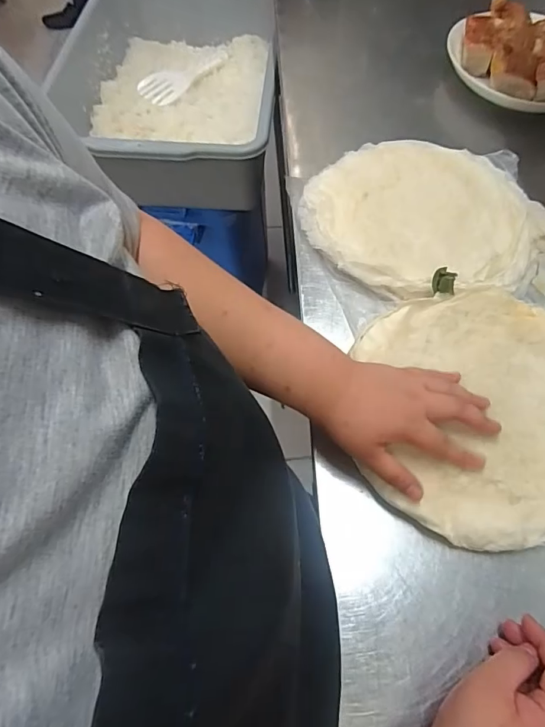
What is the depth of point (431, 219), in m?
0.56
